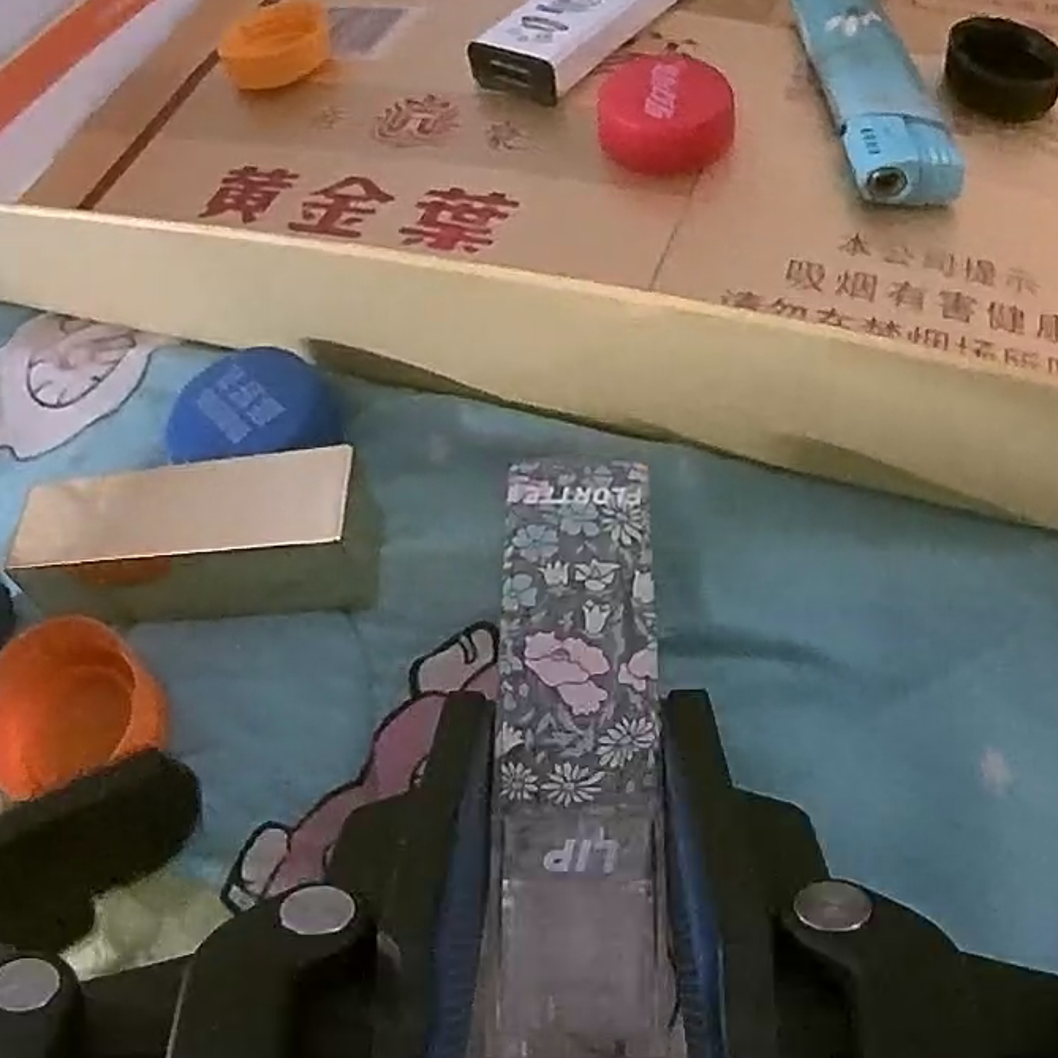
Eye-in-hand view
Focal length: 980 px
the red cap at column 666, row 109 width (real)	2.9 centimetres.
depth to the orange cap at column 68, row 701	13.5 centimetres.
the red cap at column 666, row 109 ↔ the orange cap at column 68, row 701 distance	16.0 centimetres.
